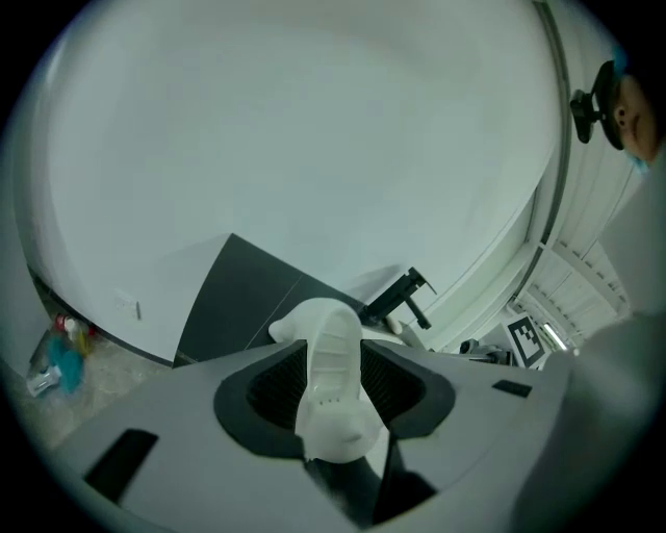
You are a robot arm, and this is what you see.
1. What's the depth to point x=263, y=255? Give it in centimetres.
about 26.6 cm
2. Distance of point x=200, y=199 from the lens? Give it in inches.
about 7.4 in
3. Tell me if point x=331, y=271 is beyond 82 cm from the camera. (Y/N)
N
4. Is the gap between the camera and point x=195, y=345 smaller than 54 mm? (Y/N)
N
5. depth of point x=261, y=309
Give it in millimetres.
about 184 mm
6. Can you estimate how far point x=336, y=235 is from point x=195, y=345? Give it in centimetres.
about 27.0 cm
